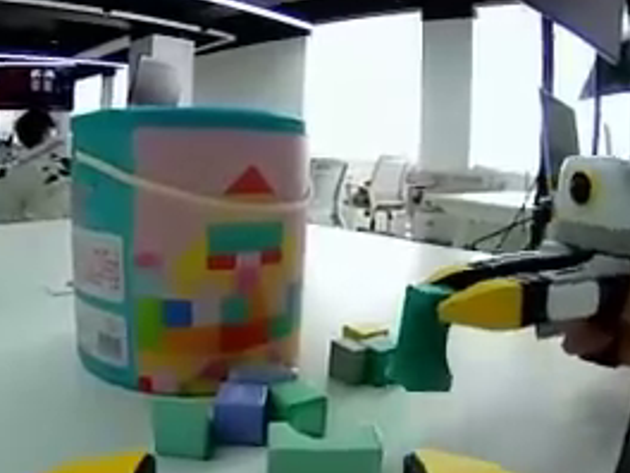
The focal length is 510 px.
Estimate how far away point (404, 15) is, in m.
5.038
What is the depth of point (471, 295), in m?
0.256
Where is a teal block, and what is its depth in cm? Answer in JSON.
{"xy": [423, 354], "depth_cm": 27.2}
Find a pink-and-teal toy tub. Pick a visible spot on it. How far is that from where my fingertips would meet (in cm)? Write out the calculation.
Where the fingertips would meet: at (258, 435), depth ≈ 12.4 cm
Pink-and-teal toy tub: at (187, 249), depth ≈ 33.1 cm
Forward = object depth − fingertip depth = 33.1 − 12.4 = 20.7 cm
Right of the fingertips ≈ -5.1 cm
Down from the fingertips ≈ -4.4 cm
Total distance = √(forward² + right² + down²) = √(20.7² + (-5.1)² + (-4.4)²) = 21.8 cm
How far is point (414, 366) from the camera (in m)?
0.273
